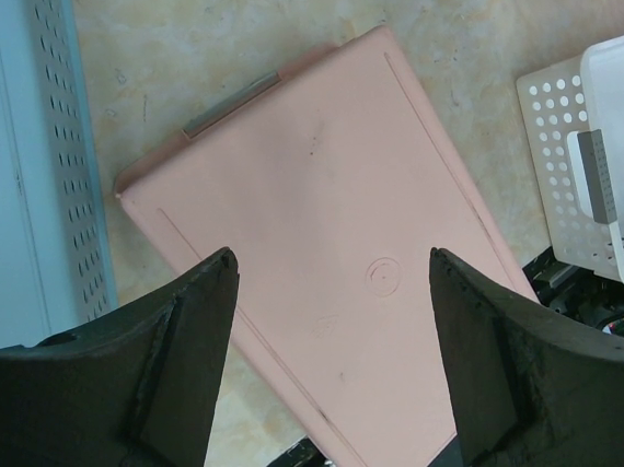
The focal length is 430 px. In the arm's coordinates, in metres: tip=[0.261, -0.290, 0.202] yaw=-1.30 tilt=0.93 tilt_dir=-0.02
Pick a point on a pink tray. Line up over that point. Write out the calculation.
Pink tray: pixel (332, 182)
Going straight down, the gripper lands at: (273, 240)
Offset right in the picture: about 0.035 m
Offset up in the picture: about 0.034 m
Picture right, in the arm's axes = (cos(yaw), sin(yaw)) = (cos(-1.30), sin(-1.30)) = (0.267, -0.964)
Picture up, in the arm's axes = (-sin(yaw), cos(yaw)) = (0.964, 0.267)
Move = offset right * picture right + offset up * picture up = 0.035 * (0.267, -0.964) + 0.034 * (0.964, 0.267) = (0.042, -0.025) m
New position = tip + move = (0.261, -0.290) + (0.042, -0.025) = (0.303, -0.315) m
Distance to move = sqrt(0.042^2 + (-0.025)^2) = 0.049 m
Lined up to begin with (within 0.02 m)? 0.049 >= 0.02, so no
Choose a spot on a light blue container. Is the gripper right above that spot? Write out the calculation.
Light blue container: pixel (45, 281)
Going straight down, the gripper lands at: (273, 240)
Offset right in the picture: about -0.113 m
Offset up in the picture: about -0.016 m
Picture right, in the arm's axes = (cos(yaw), sin(yaw)) = (cos(-1.30), sin(-1.30)) = (0.267, -0.964)
Picture up, in the arm's axes = (-sin(yaw), cos(yaw)) = (0.964, 0.267)
Move = offset right * picture right + offset up * picture up = -0.113 * (0.267, -0.964) + (-0.016) * (0.964, 0.267) = (-0.046, 0.105) m
New position = tip + move = (0.261, -0.290) + (-0.046, 0.105) = (0.215, -0.185) m
Distance to move = sqrt((-0.046)^2 + 0.105^2) = 0.115 m
Lined up (within 0.02 m)? 0.115 >= 0.02, so no
